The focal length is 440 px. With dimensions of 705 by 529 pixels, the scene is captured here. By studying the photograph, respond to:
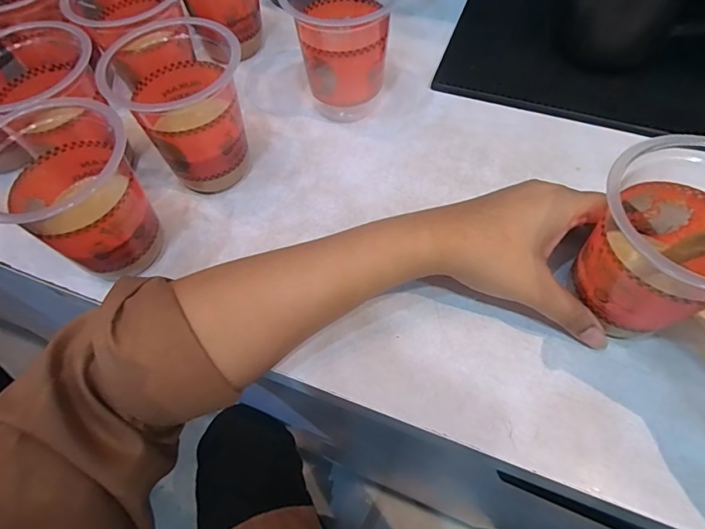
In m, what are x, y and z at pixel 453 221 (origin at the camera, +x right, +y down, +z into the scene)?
(0.058, -0.025, 0.258)

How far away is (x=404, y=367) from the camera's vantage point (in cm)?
28.8

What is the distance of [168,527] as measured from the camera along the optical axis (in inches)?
40.04

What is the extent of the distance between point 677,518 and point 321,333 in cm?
21.8

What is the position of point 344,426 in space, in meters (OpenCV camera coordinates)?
(-0.020, 0.389, 1.088)

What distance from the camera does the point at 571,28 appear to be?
405 millimetres

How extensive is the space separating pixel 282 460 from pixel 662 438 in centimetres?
55.9

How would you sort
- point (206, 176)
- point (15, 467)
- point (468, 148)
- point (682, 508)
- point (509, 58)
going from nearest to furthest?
1. point (15, 467)
2. point (682, 508)
3. point (206, 176)
4. point (468, 148)
5. point (509, 58)

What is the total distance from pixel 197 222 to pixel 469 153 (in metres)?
0.229

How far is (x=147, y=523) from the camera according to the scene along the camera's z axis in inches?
9.68

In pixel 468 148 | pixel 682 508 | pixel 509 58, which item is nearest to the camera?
pixel 682 508

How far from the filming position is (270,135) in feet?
1.265

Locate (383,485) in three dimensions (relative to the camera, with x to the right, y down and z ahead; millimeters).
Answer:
(70, 512, 1055)

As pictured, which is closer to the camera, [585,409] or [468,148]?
[585,409]

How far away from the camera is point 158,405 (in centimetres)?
24.4

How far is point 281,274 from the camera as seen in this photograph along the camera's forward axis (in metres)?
0.261

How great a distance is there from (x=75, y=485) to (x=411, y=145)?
0.322 metres

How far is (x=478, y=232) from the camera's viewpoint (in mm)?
256

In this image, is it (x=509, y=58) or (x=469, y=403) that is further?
(x=509, y=58)

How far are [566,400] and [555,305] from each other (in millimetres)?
59

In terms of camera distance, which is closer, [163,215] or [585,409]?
[585,409]

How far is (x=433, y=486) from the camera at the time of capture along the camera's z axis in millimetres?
1045

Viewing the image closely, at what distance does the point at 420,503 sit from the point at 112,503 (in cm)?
96.0
